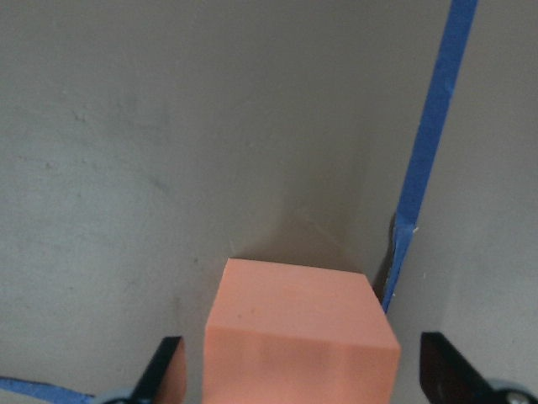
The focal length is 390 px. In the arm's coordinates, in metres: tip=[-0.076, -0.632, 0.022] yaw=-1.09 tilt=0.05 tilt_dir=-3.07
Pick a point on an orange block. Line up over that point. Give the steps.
Orange block: pixel (298, 334)
Going straight down, the gripper lands at: (299, 344)
Gap right in the picture ≈ -0.002 m
Gap up in the picture ≈ 0.024 m
Picture right, in the arm's axes = (cos(yaw), sin(yaw)) = (cos(-1.09), sin(-1.09)) = (0.462, -0.887)
Picture up, in the arm's axes = (-sin(yaw), cos(yaw)) = (0.887, 0.462)
Move = gap right × picture right + gap up × picture up = -0.002 × (0.462, -0.887) + 0.024 × (0.887, 0.462) = (0.020, 0.013) m
Goal = tip + move = (-0.076, -0.632) + (0.020, 0.013) = (-0.056, -0.619) m
Length of the move = √(0.020² + 0.013²) = 0.024 m
Lined up already (within 0.02 m)? 0.024 ≥ 0.02, so no
